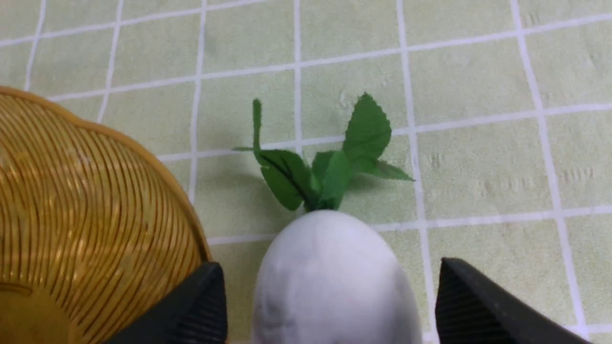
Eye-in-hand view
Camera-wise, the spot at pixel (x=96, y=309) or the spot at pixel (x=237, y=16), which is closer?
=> The spot at pixel (x=96, y=309)
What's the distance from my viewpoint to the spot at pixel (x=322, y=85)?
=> 19.3 cm
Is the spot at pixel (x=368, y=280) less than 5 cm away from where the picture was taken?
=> No
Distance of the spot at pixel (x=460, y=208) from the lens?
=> 16.6 cm
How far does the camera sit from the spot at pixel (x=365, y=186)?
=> 17.2 cm
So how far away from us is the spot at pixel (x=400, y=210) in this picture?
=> 16.9 cm
